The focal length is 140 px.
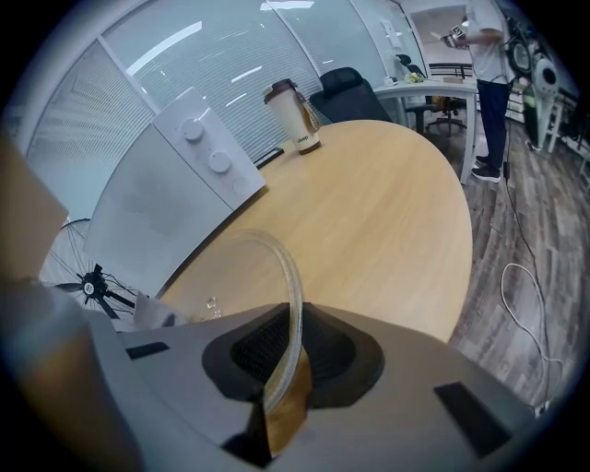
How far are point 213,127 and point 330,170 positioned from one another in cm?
22.3

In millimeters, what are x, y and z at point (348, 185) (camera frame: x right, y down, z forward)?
(71, -66, 177)

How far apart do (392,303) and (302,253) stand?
3.64 inches

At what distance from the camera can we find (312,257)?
5.32 inches

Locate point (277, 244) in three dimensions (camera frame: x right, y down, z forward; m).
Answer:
(-0.023, 0.012, 0.160)

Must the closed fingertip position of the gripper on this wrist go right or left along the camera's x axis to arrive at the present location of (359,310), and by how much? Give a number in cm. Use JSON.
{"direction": "right", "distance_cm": 5.1}

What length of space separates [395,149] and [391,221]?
158 millimetres

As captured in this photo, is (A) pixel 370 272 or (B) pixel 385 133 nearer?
(A) pixel 370 272

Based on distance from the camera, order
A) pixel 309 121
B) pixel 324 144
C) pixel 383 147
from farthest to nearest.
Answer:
pixel 324 144
pixel 309 121
pixel 383 147

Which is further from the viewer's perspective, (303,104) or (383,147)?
(303,104)

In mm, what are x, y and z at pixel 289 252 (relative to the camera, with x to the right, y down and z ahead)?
(-8, 20, 153)

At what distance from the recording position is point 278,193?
269 mm

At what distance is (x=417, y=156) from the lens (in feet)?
0.475

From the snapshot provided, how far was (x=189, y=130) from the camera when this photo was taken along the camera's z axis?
16.5 cm

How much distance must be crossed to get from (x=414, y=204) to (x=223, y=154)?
287 millimetres

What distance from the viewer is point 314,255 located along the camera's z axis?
0.135 m

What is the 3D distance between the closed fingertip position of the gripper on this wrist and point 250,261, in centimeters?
8.0

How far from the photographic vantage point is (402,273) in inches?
3.36

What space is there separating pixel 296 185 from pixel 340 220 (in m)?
0.139

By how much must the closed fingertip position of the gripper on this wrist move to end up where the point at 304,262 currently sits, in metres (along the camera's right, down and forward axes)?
(0.015, -0.025, 0.028)

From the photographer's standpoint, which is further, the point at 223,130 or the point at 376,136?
the point at 376,136

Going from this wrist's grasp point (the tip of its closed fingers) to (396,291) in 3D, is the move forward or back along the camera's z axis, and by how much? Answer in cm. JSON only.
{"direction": "back", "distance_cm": 2.6}

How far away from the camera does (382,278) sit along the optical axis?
3.60 inches

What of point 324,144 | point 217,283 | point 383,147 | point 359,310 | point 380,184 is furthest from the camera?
point 324,144

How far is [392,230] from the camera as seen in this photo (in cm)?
10.9

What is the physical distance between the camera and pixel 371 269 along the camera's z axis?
0.100m

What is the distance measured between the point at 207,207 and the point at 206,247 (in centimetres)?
9.5
